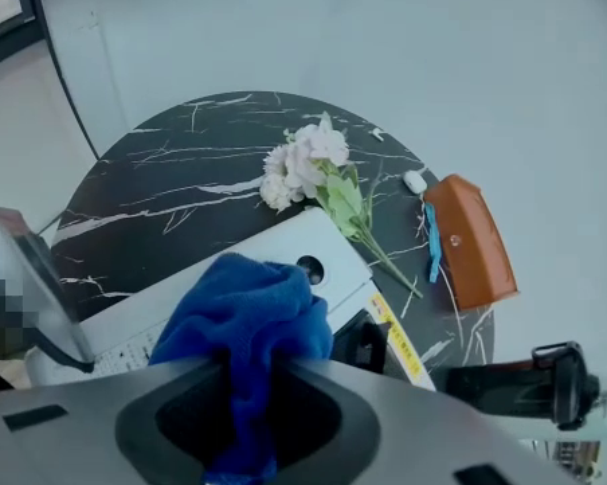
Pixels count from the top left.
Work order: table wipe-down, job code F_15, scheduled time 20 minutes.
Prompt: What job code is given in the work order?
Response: F_15

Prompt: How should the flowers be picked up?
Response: Hold them gently by the stems so the petals aren't crushed.

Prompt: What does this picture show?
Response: A gripper holds a cloth above a round marble-patterned table with flowers, a case and a white appliance on it.

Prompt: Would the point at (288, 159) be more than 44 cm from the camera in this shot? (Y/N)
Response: N

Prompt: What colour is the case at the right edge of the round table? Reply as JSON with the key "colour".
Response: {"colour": "orange-brown"}

